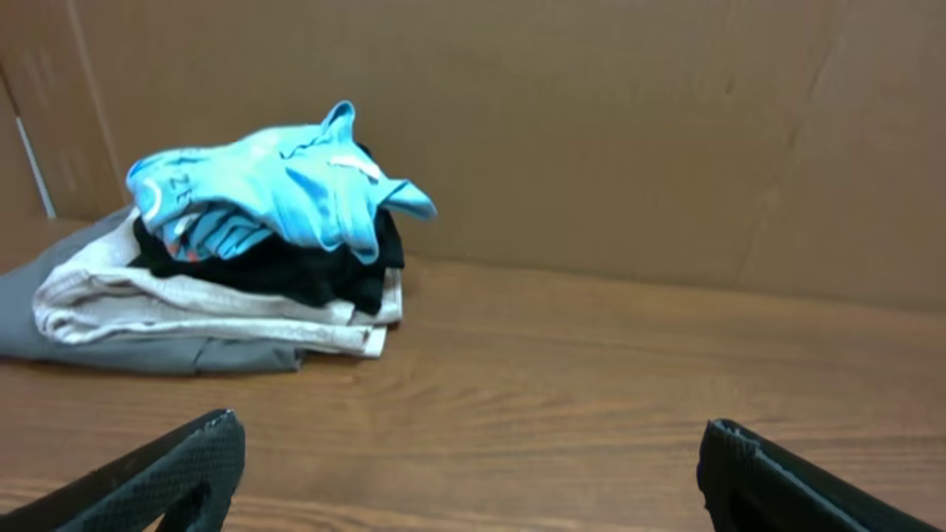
Query: If I'm looking through this camera, how far away is the T-shirt at (274, 192)?
A) 660 mm B) 378 mm
Result: B) 378 mm
Query: What side-to-side motion aligns the claw with the T-shirt at (274, 192)?
A) right by 159 mm B) left by 159 mm
Result: B) left by 159 mm
